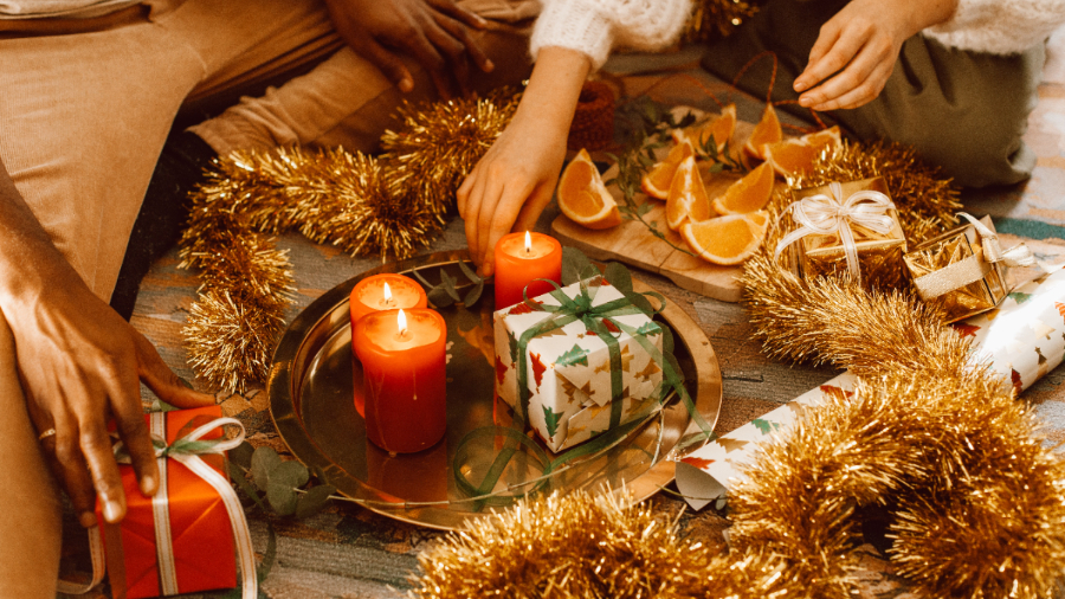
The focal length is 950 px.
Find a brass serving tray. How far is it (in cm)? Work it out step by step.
Location: (470, 407)
Edge pixels: (271, 400), (711, 425)
Apparent span = √((711 − 271)² + (425 − 400)²) = 441 px
Actual span ≈ 34.0 cm
Distance from the camera = focal length × actual span / apparent span = 950 × 34.0 / 441 = 73.2 cm
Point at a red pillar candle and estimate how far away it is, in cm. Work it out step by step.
Location: (404, 378)
Edge pixels: (399, 310), (408, 452)
Apparent span = √((408 − 399)² + (452 − 310)²) = 142 px
Actual span ≈ 10.3 cm
Distance from the camera = focal length × actual span / apparent span = 950 × 10.3 / 142 = 68.9 cm
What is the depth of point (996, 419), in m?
0.637
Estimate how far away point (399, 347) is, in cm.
67.4
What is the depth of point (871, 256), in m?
0.819
